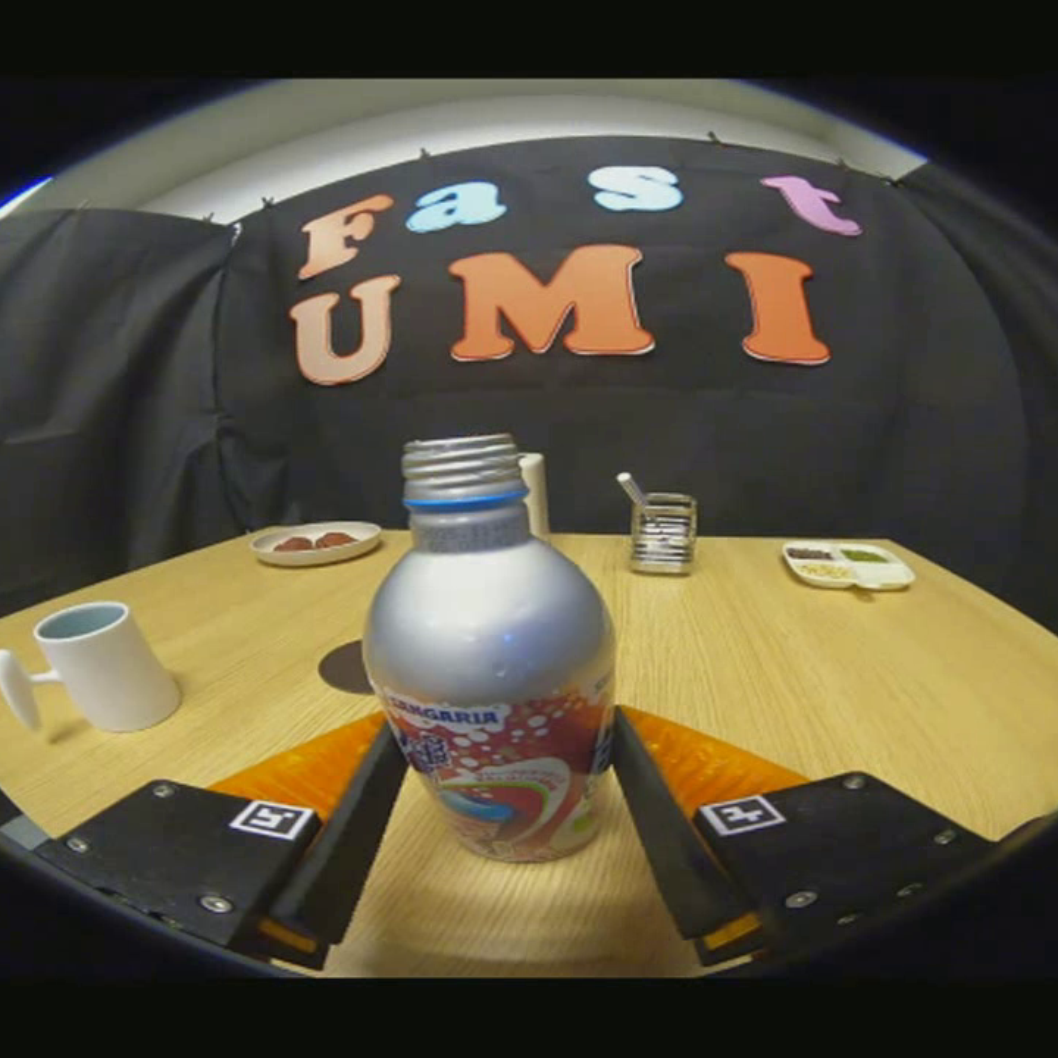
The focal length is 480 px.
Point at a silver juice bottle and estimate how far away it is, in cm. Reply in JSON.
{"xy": [490, 647], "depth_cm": 10.0}
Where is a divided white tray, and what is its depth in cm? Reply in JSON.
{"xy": [848, 565], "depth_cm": 46.9}
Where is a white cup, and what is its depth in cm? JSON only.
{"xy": [105, 663], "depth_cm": 20.6}
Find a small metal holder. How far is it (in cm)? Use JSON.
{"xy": [661, 532], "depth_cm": 54.9}
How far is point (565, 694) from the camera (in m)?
0.106
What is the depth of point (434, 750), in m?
0.113
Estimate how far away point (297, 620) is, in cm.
41.7
